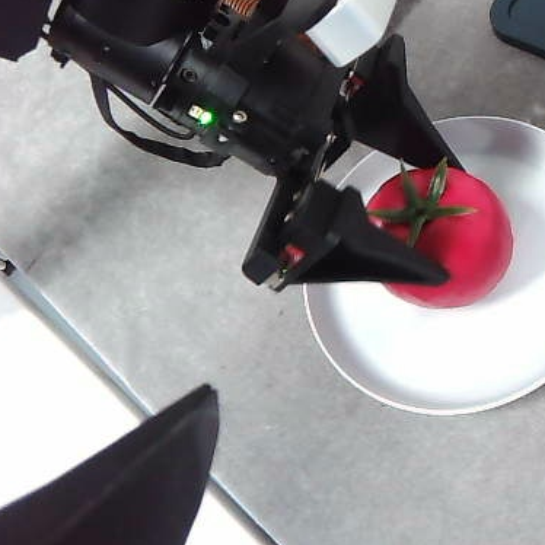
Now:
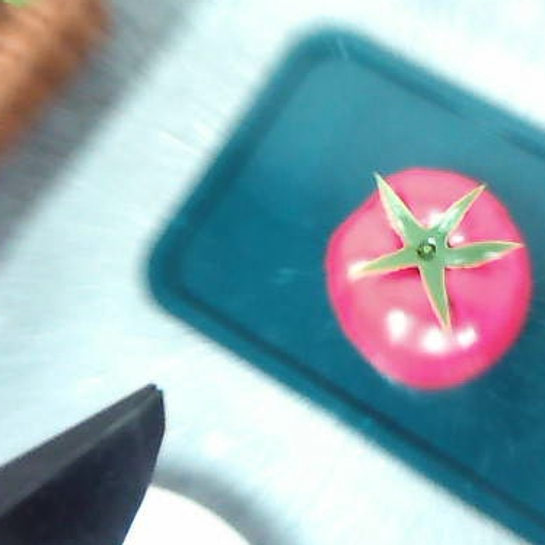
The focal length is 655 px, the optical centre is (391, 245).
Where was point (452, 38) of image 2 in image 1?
out of view
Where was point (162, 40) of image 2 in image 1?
out of view
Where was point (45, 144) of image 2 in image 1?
out of view
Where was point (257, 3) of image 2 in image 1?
out of view
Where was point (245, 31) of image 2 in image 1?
out of view
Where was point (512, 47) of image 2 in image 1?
out of view
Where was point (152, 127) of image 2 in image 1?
out of view
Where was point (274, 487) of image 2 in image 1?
out of view
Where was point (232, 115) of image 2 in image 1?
out of view
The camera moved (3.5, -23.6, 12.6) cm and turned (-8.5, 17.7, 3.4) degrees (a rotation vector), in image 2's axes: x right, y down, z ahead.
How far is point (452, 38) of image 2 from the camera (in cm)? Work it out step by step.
Same point in image 1: out of view, so can't triangulate
Estimated depth: about 32.5 cm
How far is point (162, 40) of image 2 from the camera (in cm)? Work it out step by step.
Same point in image 1: out of view, so can't triangulate
Estimated depth: about 33.6 cm
